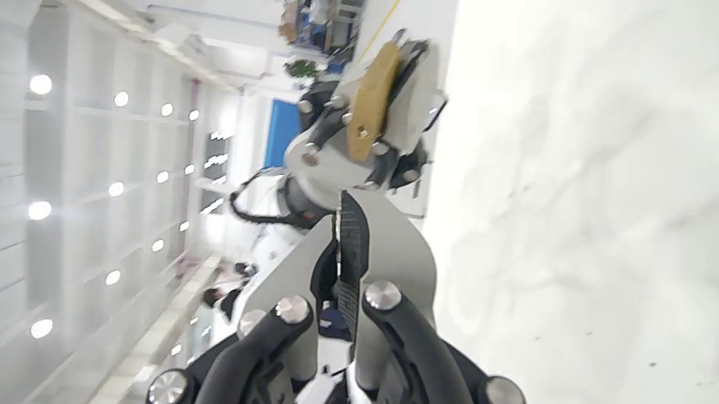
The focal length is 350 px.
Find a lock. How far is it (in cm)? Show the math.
Position in the image: (375, 95)
Opposite edges: (355, 94), (389, 104)
Apparent span = √((389 − 355)² + (104 − 94)²) = 35 px
Actual span ≈ 1.6 cm
Distance = focal length × actual span ÷ apparent span = 350 × 1.6 ÷ 35 = 16.0 cm
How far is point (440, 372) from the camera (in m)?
0.068
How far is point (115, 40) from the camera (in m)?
4.123
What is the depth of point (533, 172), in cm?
29.2
